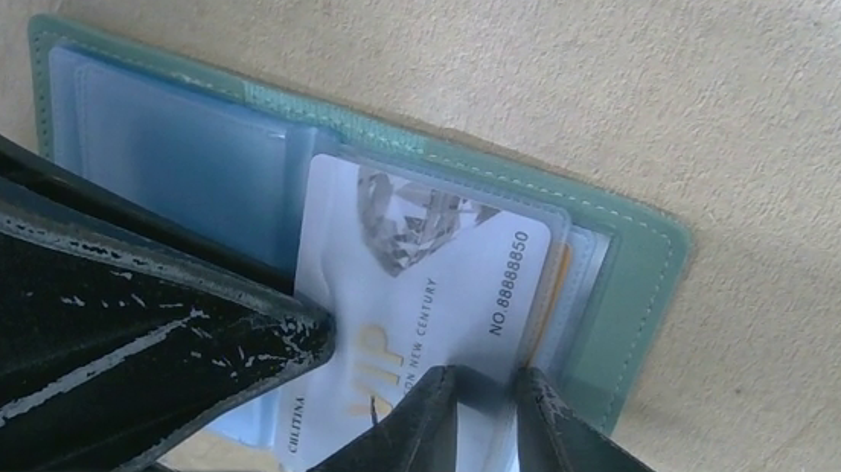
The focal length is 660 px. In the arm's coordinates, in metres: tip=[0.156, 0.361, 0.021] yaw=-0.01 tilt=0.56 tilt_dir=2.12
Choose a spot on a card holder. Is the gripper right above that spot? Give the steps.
Card holder: at (183, 134)
Where the gripper would land: (489, 383)
Gap right in the image ≈ -0.075 m
Gap up in the image ≈ 0.053 m
Image right, in the arm's axes = (cos(yaw), sin(yaw)) = (cos(-0.01), sin(-0.01)) = (1.000, -0.010)
Image up, in the arm's axes = (-sin(yaw), cos(yaw)) = (0.010, 1.000)
Move = gap right × image right + gap up × image up = -0.075 × (1.000, -0.010) + 0.053 × (0.010, 1.000) = (-0.074, 0.054) m
Goal = tip + move = (0.156, 0.361) + (-0.074, 0.054) = (0.082, 0.415) m
Length of the move = √((-0.074)² + 0.054²) = 0.092 m
Lined up (within 0.02 m)? 0.092 ≥ 0.02, so no
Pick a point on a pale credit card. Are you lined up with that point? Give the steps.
Pale credit card: at (421, 262)
Where the gripper would land: (489, 383)
Gap right in the image ≈ -0.014 m
Gap up in the image ≈ 0.028 m
Image right, in the arm's axes = (cos(yaw), sin(yaw)) = (cos(-0.01), sin(-0.01)) = (1.000, -0.010)
Image up, in the arm's axes = (-sin(yaw), cos(yaw)) = (0.010, 1.000)
Move = gap right × image right + gap up × image up = -0.014 × (1.000, -0.010) + 0.028 × (0.010, 1.000) = (-0.014, 0.028) m
Goal = tip + move = (0.156, 0.361) + (-0.014, 0.028) = (0.142, 0.389) m
Length of the move = √((-0.014)² + 0.028²) = 0.031 m
Lined up (within 0.02 m)? 0.031 ≥ 0.02, so no
